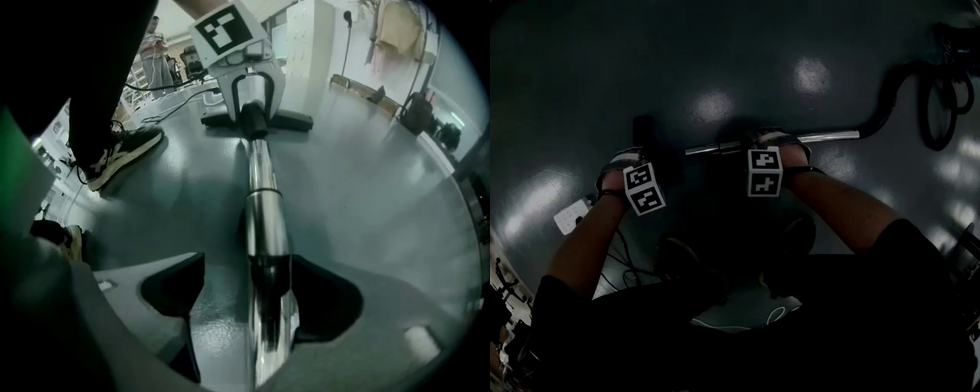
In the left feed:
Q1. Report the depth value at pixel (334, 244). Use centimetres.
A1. Approximately 11.2 centimetres.

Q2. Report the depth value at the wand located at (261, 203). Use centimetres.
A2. Approximately 10.4 centimetres.

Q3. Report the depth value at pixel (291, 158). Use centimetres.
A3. Approximately 18.4 centimetres.

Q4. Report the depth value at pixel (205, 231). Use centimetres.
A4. Approximately 13.5 centimetres.

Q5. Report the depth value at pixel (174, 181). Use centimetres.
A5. Approximately 18.1 centimetres.

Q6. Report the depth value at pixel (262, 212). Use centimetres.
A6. Approximately 9.9 centimetres.

